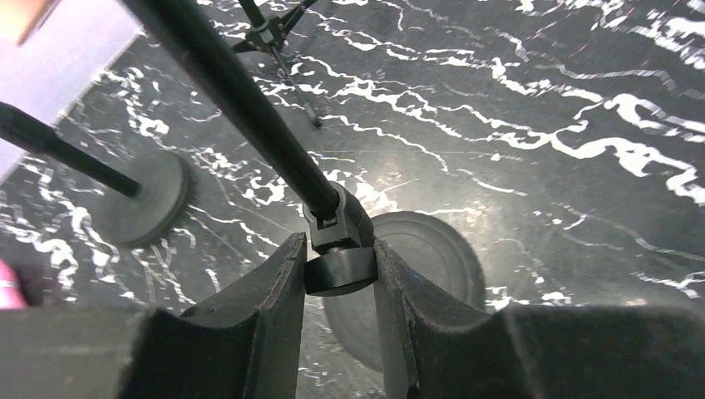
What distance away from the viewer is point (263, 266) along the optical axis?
0.360ft

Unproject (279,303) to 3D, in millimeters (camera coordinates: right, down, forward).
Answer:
(-17, 25, 90)

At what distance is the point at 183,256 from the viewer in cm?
33.3

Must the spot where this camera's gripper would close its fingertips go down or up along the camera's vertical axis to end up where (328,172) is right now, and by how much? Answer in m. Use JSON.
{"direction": "up", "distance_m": 0.045}

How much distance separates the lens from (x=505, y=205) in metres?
0.266

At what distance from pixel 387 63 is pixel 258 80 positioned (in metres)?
0.148

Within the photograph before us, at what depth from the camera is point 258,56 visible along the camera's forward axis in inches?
16.67

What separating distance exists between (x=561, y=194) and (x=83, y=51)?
605 mm

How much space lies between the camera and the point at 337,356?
0.256m

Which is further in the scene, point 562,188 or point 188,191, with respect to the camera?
point 188,191

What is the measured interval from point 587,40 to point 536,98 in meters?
0.072

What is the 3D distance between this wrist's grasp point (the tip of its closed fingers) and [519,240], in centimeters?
16.2

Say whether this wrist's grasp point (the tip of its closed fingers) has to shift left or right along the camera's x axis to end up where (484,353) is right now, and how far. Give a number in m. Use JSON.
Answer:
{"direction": "right", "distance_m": 0.019}

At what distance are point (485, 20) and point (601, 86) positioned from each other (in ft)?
0.413

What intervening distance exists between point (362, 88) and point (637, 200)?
0.241 metres

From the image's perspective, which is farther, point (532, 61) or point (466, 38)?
point (466, 38)

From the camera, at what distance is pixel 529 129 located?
0.285 m

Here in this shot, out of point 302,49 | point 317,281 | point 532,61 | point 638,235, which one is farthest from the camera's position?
point 302,49

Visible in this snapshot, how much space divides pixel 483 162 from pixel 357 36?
0.204 metres

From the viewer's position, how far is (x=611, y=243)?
0.235 m

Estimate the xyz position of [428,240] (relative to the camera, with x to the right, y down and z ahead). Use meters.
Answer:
(0.062, 0.028, 0.272)

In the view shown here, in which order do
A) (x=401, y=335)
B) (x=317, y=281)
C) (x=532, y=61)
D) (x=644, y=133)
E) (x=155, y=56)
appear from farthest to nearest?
1. (x=155, y=56)
2. (x=532, y=61)
3. (x=644, y=133)
4. (x=317, y=281)
5. (x=401, y=335)

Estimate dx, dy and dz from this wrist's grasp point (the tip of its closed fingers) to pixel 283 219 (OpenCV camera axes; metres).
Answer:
(-0.053, -0.003, 0.169)

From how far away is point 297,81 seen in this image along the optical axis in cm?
38.7

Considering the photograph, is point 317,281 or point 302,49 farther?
point 302,49

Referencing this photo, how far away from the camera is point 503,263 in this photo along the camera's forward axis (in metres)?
0.250

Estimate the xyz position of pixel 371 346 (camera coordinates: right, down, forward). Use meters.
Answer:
(0.018, 0.101, 0.253)
